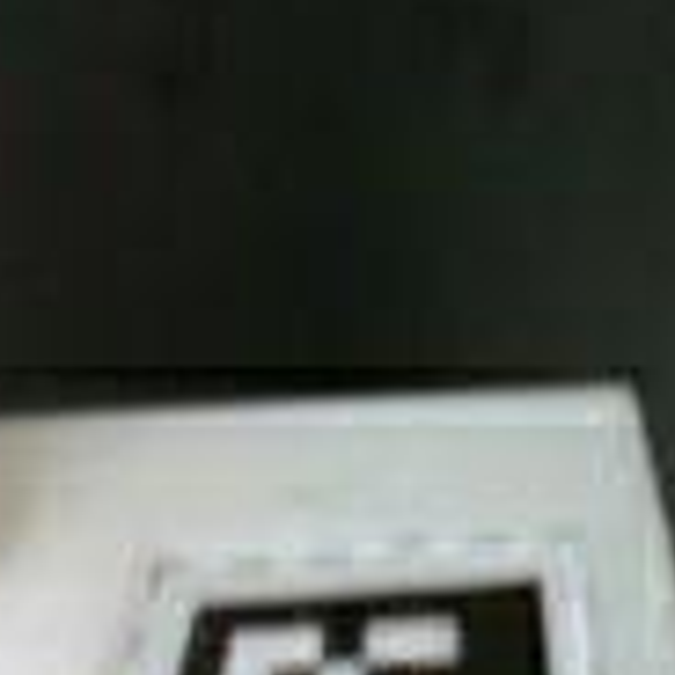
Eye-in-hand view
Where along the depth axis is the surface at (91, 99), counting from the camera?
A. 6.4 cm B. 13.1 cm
B

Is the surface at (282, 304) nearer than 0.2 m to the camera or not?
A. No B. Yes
B

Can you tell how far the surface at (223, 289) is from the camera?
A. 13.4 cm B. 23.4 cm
A

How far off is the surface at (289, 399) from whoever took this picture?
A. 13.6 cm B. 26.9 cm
A

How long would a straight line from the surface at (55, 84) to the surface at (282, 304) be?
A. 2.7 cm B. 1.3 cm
A

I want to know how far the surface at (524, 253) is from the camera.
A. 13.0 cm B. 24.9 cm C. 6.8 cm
A

